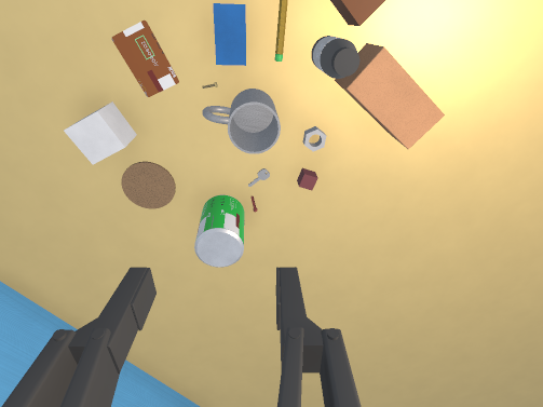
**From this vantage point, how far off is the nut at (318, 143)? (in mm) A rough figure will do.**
516 mm

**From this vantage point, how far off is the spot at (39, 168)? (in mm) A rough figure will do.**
516 mm

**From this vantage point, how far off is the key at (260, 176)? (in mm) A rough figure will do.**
545 mm

